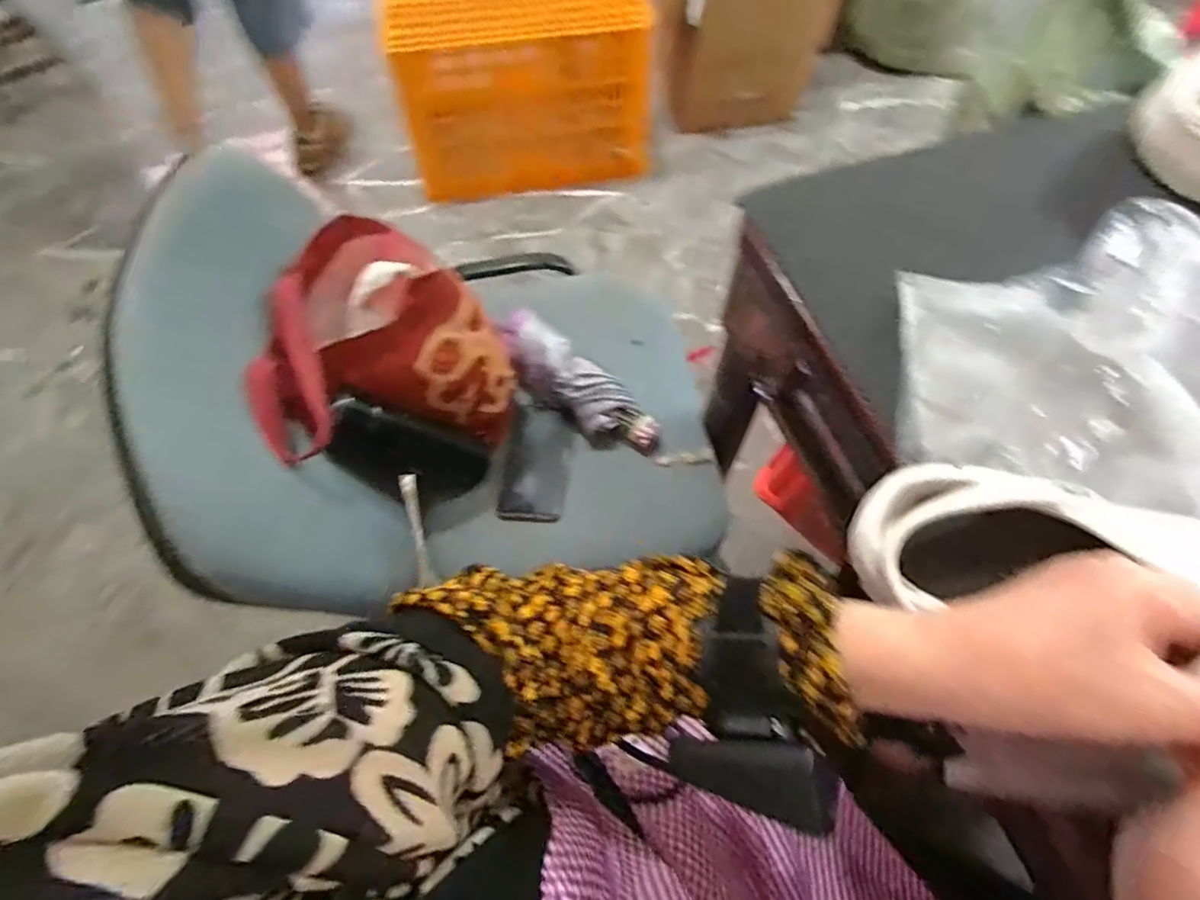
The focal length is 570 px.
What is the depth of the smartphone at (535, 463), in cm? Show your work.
Edges: (543, 408), (525, 522)
Physical size across the view ≈ 14.4 cm
Size in pixels = √((543 − 525)² + (522 − 408)²) = 115 px
Distance = focal length × physical size / size in pixels = 570 × 14.4 / 115 = 71.4 cm
